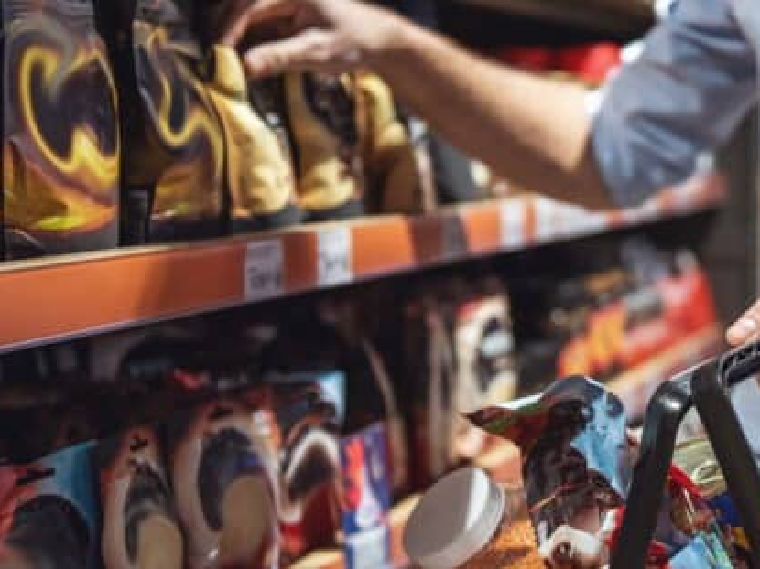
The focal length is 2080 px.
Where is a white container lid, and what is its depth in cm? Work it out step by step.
Location: (453, 520)
Edges: (414, 564), (489, 480)
Size in the image = √((489 − 414)² + (564 − 480)²) = 113 px
Physical size ≈ 6.5 cm
Depth = focal length × physical size / size in the image = 2080 × 6.5 / 113 = 119.6 cm
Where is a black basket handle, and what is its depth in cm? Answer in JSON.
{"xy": [727, 452], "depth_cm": 112.7}
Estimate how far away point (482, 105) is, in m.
1.788
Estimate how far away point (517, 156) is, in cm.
182.4
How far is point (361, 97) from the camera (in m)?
1.840
